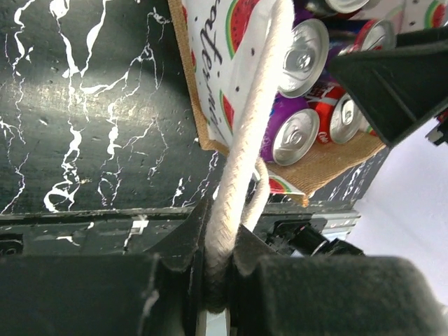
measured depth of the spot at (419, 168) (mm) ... 678
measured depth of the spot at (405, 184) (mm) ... 699
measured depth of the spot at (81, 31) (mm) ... 211
